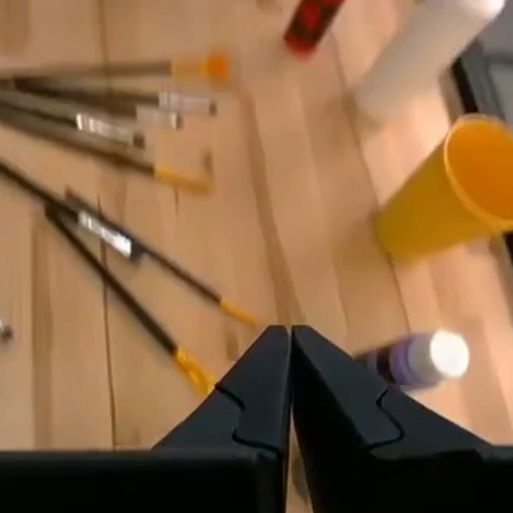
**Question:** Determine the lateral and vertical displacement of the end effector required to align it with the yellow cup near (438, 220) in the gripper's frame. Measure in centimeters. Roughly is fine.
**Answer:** It's 12 centimeters right and 4 centimeters down.

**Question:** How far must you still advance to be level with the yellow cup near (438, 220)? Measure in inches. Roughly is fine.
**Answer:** About 9 inches, forward only.

